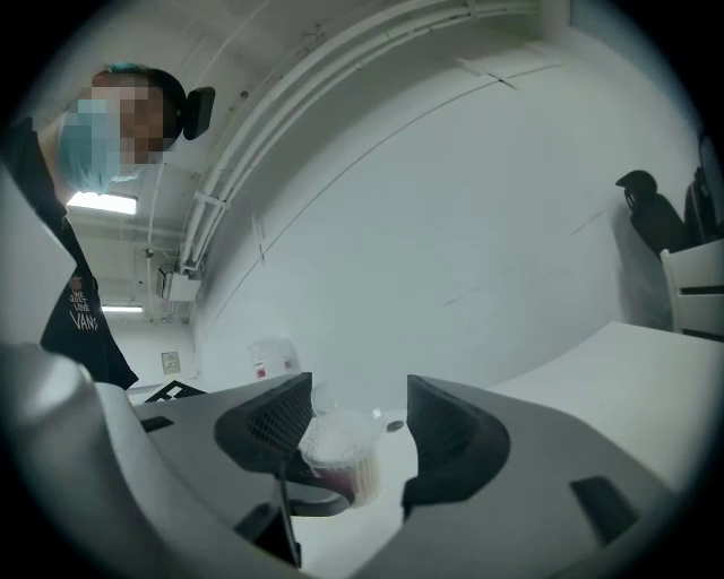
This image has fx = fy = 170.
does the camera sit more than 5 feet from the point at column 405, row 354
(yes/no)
No.
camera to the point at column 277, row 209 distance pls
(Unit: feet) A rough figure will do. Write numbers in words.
Five feet.
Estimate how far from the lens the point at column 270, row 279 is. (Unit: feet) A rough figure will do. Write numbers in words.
Five feet.
